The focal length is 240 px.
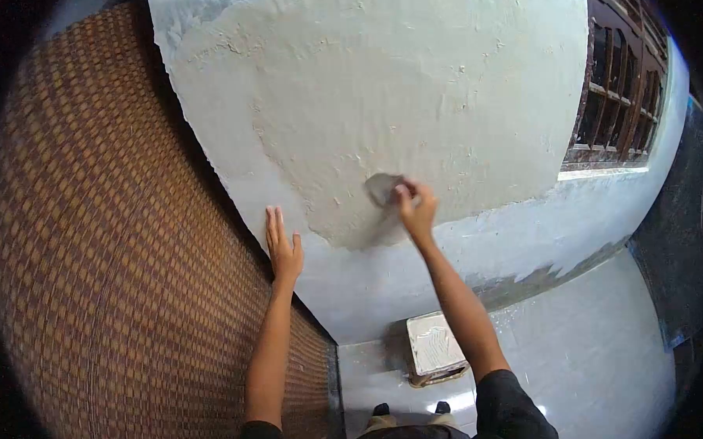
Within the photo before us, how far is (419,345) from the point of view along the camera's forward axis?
0.963 meters

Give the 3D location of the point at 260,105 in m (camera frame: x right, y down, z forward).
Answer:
(-0.160, -0.202, 0.368)

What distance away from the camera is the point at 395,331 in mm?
1248

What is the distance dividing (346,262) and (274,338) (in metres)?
0.388

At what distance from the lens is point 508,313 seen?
1.395m

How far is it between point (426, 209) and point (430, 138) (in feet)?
0.482

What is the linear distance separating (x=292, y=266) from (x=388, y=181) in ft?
0.922

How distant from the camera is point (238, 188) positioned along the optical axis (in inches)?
19.53

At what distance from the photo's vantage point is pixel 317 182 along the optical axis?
50.8cm

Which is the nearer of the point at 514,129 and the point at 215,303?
the point at 514,129

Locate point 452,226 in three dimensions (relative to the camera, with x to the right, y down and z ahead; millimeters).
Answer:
(296, 19, 662)

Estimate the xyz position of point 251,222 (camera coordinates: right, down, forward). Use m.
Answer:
(-0.253, 0.006, 0.573)

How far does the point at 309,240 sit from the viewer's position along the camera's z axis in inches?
25.46

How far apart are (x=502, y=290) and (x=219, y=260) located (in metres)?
1.373

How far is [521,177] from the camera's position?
0.543 m

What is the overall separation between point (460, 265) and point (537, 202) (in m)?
0.375

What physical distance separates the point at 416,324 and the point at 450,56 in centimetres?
104.4

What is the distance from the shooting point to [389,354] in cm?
130.8

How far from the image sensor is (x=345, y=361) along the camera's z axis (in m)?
1.347

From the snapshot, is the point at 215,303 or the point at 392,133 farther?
the point at 215,303
